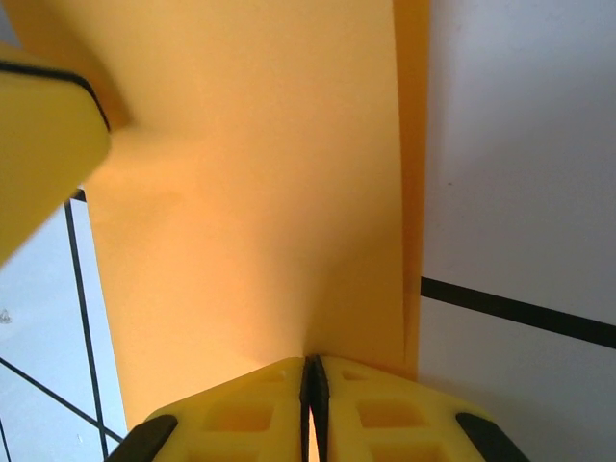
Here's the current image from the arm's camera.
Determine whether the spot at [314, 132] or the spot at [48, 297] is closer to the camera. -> spot at [314, 132]
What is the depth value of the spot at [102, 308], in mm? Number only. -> 132
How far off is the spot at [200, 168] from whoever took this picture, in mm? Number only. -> 91
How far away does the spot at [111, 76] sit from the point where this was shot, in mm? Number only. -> 92
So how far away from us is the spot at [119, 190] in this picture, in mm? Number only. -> 104
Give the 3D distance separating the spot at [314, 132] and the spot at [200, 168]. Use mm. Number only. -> 33
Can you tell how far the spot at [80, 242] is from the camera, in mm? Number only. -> 128
